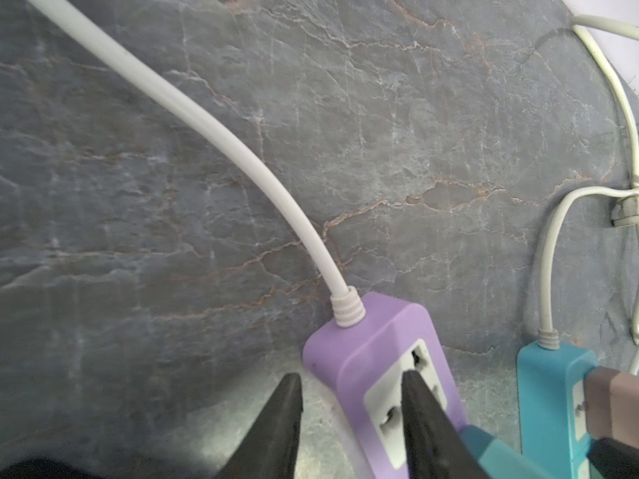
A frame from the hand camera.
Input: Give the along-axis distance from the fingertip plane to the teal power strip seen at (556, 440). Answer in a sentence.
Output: I'd say 3.9 centimeters.
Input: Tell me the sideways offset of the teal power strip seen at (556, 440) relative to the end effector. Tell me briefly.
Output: Looks like 13.9 centimeters right.
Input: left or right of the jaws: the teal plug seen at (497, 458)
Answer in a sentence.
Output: It's right for the teal plug seen at (497, 458).
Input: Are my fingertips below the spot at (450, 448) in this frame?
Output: No.
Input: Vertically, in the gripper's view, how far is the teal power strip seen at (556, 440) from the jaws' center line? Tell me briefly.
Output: About 10.5 centimeters down.
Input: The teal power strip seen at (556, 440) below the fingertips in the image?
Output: Yes.
